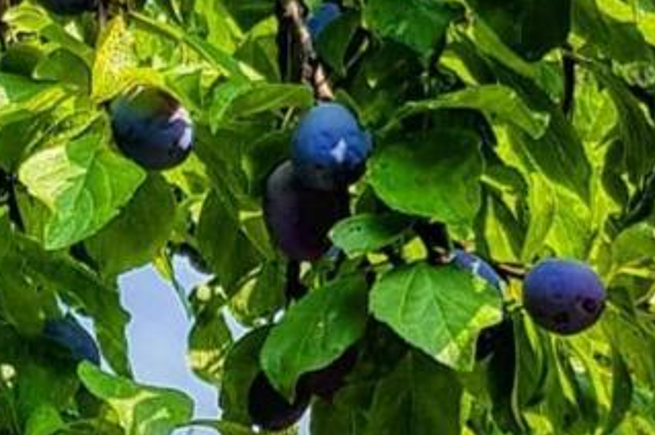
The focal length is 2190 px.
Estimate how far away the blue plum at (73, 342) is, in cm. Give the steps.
Edges: (61, 311), (96, 367)
Physical size ≈ 3.4 cm
Size in the image = √((96 − 61)² + (367 − 311)²) = 66 px
Depth = focal length × physical size ÷ size in the image = 2190 × 3.4 ÷ 66 = 112.8 cm
